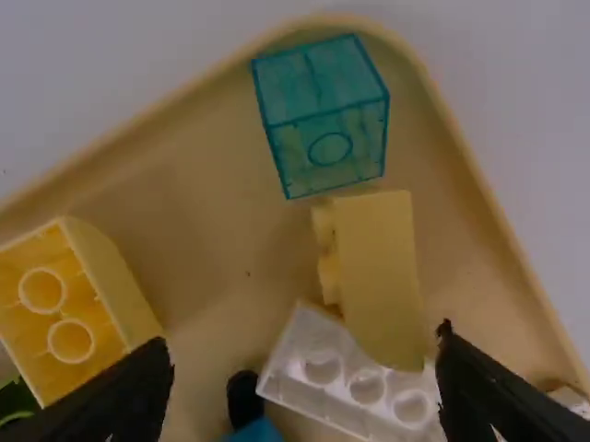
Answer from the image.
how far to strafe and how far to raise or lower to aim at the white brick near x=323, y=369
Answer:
Right: 0.6 cm / down: 1.9 cm
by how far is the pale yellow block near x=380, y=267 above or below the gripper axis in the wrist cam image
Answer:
Up: 2.3 cm
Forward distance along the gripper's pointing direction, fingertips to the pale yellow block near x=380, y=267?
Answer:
Approximately 0.7 cm
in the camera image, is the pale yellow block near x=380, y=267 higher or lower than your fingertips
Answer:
Higher
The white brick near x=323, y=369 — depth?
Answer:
Approximately 11.4 cm
